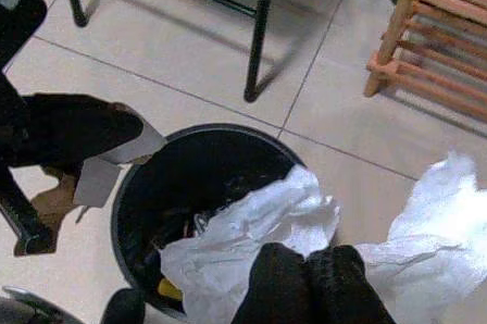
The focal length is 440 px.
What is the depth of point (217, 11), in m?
0.871
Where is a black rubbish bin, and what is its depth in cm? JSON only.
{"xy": [210, 165], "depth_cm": 61.5}
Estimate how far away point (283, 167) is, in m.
0.559
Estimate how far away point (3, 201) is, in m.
0.196
